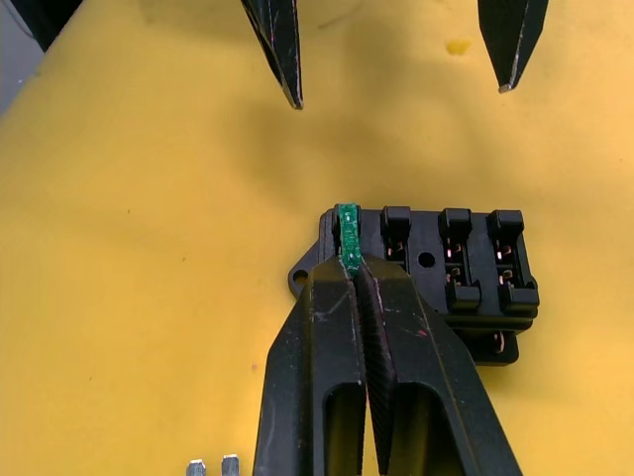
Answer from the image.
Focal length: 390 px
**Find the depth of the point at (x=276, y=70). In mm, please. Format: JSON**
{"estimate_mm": 121}

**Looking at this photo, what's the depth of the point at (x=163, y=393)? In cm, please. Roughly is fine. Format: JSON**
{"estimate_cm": 12}

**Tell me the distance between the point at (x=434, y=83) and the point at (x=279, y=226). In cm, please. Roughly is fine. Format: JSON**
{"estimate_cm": 11}

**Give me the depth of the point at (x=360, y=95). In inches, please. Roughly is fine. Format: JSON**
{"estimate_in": 7}

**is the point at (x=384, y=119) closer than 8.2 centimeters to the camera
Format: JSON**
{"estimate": false}

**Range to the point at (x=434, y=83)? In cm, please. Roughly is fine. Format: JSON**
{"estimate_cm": 18}

